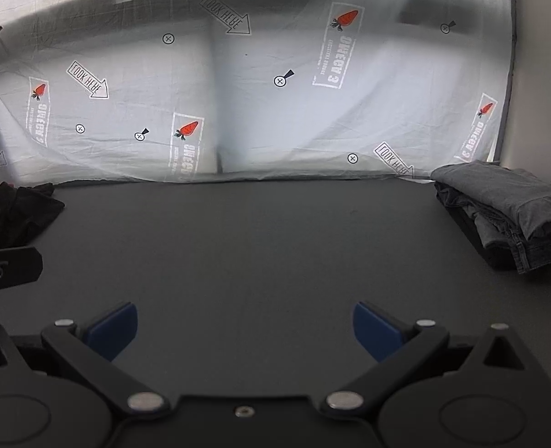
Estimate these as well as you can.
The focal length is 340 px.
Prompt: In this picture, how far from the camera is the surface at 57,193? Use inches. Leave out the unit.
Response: 34.8

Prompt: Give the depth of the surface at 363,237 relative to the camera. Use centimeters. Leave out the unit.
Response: 68.4

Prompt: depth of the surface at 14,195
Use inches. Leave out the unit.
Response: 28.0

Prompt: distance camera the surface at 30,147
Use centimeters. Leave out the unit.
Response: 85.0

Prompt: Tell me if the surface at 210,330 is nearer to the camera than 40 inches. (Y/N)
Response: Y

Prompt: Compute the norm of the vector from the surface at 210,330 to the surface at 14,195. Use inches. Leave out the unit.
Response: 27.1

